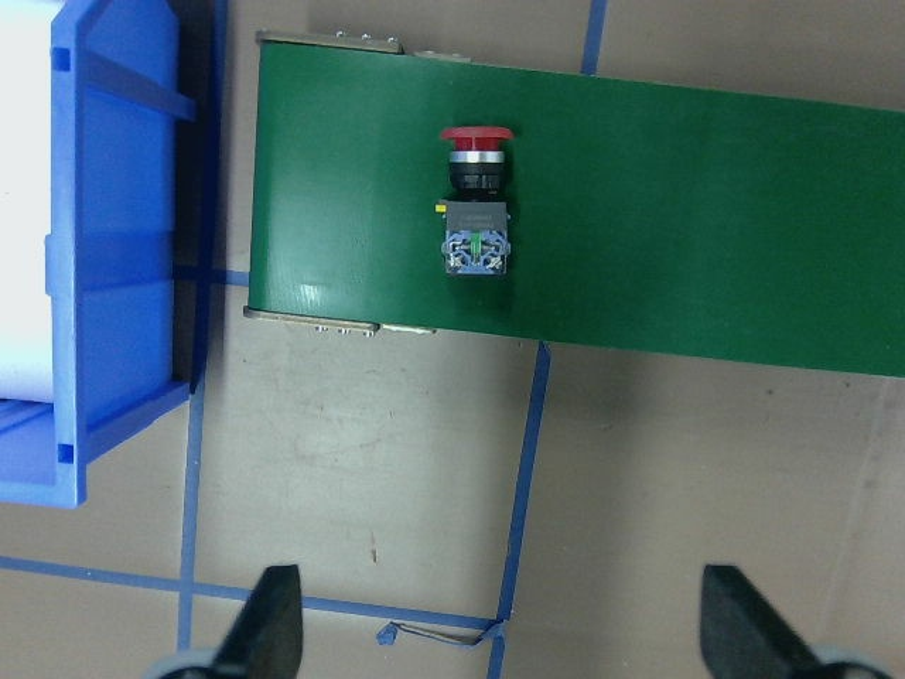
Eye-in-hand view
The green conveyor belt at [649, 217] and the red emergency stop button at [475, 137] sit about 10.8 cm from each other.
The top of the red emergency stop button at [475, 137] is 7.6 cm above the work surface.
